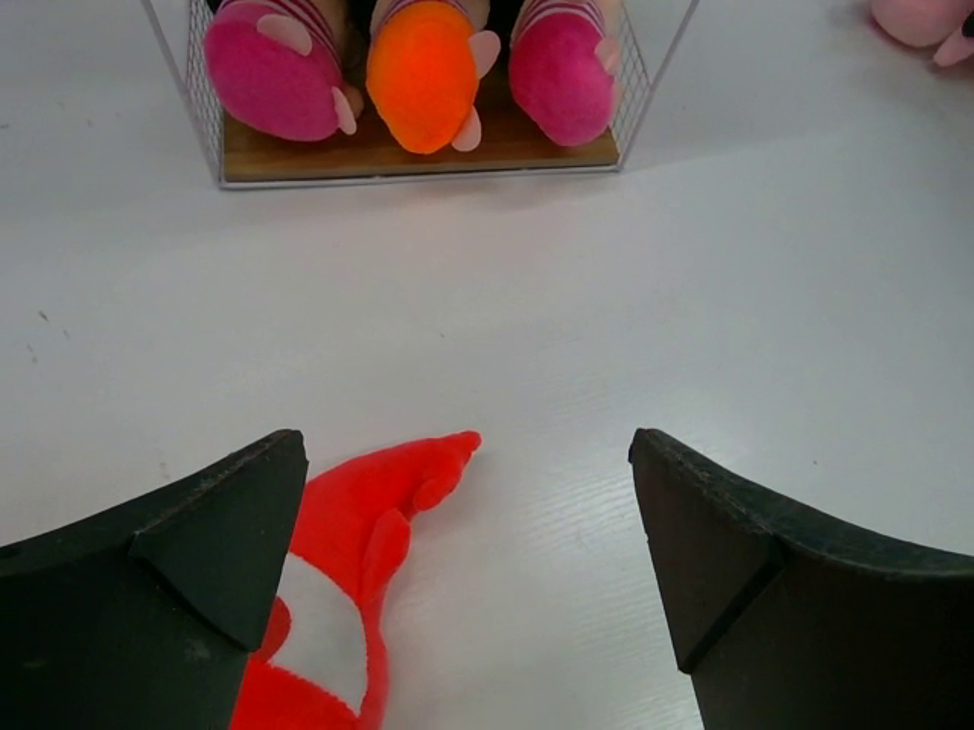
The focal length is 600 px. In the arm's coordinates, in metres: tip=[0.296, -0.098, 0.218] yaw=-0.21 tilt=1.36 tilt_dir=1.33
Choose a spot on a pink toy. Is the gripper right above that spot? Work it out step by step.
Pink toy: at (271, 52)
Where the gripper would land: (439, 566)
Gap right in the picture ≈ -0.107 m
Gap up in the picture ≈ 0.259 m
Picture right, in the arm's axes = (cos(yaw), sin(yaw)) = (cos(-0.21), sin(-0.21)) = (0.978, -0.208)
Picture up, in the arm's axes = (-sin(yaw), cos(yaw)) = (0.208, 0.978)
Move = gap right * picture right + gap up * picture up = -0.107 * (0.978, -0.208) + 0.259 * (0.208, 0.978) = (-0.051, 0.276) m
Goal = tip + move = (0.296, -0.098) + (-0.051, 0.276) = (0.245, 0.178) m
Length of the move = sqrt((-0.051)^2 + 0.276^2) = 0.281 m
Lined up (within 0.02 m)? 0.281 >= 0.02, so no
